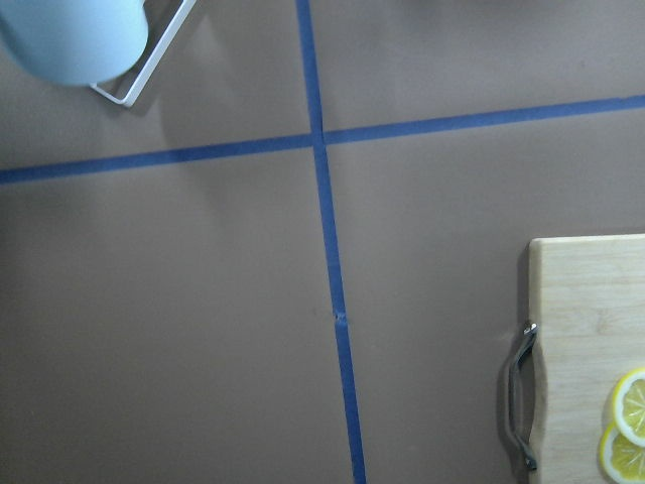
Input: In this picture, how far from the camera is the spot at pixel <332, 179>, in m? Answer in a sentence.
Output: In this image, the depth of the spot at pixel <332, 179> is roughly 0.350 m.
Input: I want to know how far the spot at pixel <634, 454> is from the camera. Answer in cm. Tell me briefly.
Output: The depth of the spot at pixel <634, 454> is 35.6 cm.
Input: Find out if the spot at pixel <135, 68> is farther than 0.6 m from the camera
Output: No.
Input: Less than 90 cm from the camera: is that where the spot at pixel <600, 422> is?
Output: Yes.
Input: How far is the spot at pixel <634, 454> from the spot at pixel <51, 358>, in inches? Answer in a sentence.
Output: The estimated distance from the spot at pixel <51, 358> to the spot at pixel <634, 454> is 17.6 in.
